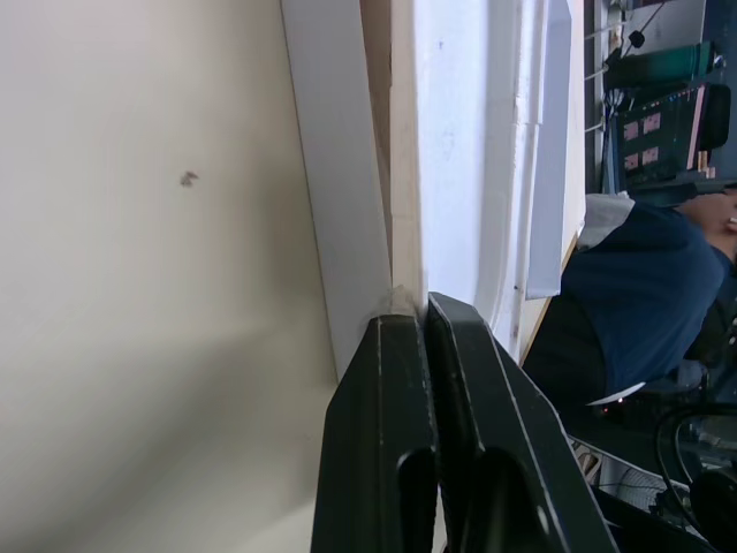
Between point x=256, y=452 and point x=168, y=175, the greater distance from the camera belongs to point x=256, y=452.
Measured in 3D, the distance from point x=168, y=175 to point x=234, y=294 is 2.9 centimetres.
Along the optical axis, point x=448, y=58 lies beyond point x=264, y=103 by 3.5 centimetres.
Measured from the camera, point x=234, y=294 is 10.2 centimetres away.
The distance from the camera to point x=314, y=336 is 12.5 centimetres.
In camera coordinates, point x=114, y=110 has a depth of 7.8 centimetres.
